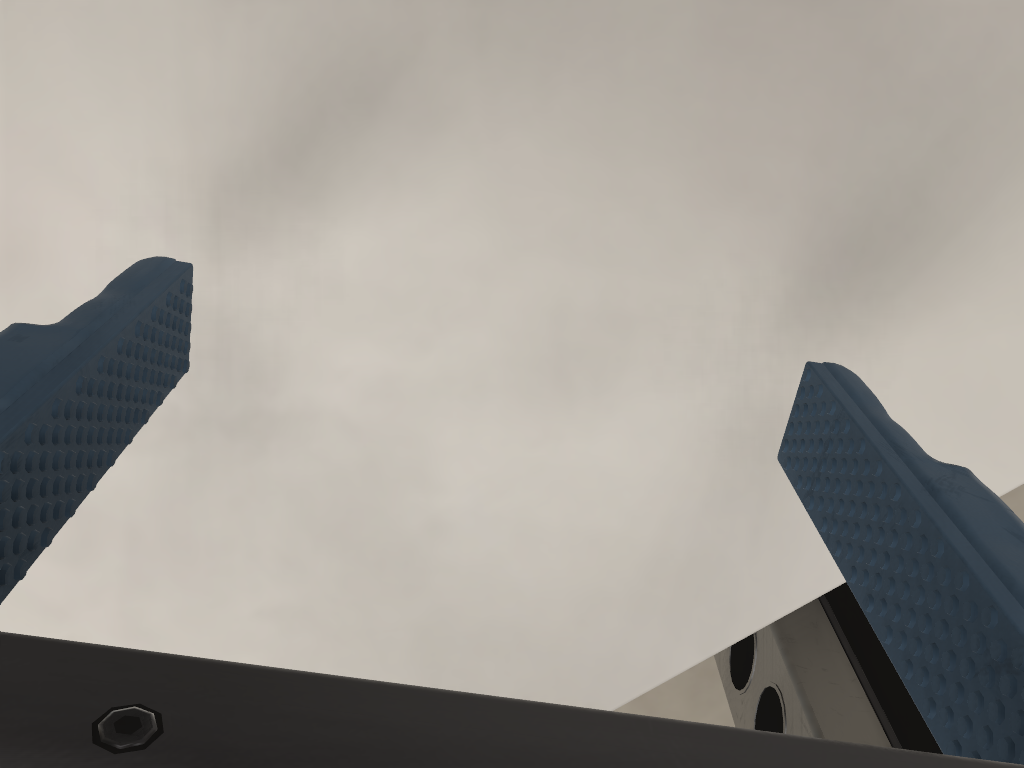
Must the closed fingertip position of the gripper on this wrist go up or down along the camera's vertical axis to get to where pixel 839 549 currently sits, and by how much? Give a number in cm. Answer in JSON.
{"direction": "down", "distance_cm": 3.4}

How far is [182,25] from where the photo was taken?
8.49 inches

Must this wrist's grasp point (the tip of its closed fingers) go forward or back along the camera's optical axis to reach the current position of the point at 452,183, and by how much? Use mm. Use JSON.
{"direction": "forward", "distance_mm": 21}

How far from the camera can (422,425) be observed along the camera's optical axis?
0.253m

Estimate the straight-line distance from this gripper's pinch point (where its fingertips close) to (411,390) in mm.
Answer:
47

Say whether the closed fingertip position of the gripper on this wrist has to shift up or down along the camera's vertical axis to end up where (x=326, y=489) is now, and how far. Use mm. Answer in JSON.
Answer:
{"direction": "down", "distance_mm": 32}

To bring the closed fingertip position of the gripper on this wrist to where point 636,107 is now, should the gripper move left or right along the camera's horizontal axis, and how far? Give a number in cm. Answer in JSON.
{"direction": "right", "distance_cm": 3.1}

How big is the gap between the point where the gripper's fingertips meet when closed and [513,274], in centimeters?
3.7

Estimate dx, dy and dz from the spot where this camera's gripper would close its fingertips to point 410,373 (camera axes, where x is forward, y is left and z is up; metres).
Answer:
(0.039, 0.023, -0.002)

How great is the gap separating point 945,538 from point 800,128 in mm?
115

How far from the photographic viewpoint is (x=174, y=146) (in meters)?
0.226

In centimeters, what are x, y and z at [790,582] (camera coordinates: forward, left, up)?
(27.2, -7.7, -5.5)

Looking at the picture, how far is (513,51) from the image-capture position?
218 mm

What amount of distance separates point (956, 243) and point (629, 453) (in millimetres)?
95

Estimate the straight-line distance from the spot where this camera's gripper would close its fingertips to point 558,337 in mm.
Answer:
39

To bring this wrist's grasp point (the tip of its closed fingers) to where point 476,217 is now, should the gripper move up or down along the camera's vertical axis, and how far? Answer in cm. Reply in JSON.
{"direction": "up", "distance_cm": 3.5}

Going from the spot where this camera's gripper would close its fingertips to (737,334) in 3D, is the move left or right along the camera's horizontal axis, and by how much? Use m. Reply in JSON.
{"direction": "right", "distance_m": 0.059}

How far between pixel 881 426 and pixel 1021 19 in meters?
0.106

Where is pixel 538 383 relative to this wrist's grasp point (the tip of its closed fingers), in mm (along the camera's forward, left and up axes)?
(41, -10, -4)

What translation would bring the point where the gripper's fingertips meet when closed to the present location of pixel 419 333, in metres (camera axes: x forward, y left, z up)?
(0.035, 0.020, 0.008)
